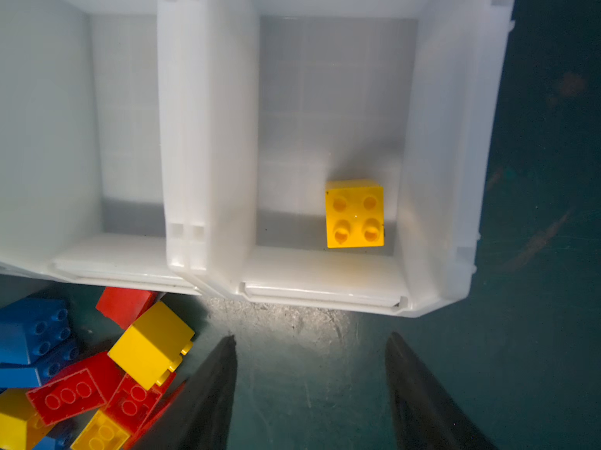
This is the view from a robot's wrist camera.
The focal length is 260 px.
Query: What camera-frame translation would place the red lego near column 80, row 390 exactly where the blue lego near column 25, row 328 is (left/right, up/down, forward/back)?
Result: Left 2.9 cm, up 5.2 cm, back 1.4 cm.
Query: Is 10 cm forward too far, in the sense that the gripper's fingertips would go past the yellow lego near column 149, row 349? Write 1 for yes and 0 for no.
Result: 1
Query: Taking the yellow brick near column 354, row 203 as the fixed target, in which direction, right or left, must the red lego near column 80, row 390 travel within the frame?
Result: Right.
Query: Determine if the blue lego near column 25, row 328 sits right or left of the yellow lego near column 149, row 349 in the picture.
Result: Left.
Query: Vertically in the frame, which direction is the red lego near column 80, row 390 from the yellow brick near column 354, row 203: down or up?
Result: Down.
